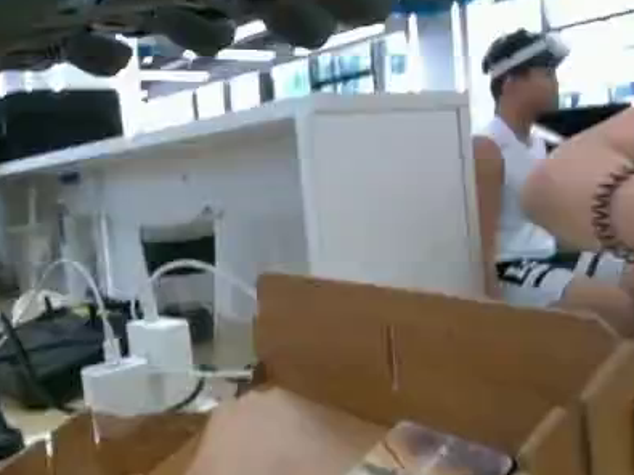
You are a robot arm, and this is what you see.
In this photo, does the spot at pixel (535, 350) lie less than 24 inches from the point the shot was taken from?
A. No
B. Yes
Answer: B
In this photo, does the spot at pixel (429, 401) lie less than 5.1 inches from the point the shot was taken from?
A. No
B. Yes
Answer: A
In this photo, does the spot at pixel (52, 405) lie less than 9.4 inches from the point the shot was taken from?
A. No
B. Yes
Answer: A
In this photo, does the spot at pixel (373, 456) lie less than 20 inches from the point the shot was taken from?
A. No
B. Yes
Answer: B
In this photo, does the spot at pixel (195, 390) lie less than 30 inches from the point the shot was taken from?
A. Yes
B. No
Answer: A
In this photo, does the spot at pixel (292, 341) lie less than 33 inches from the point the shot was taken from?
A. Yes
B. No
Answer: A
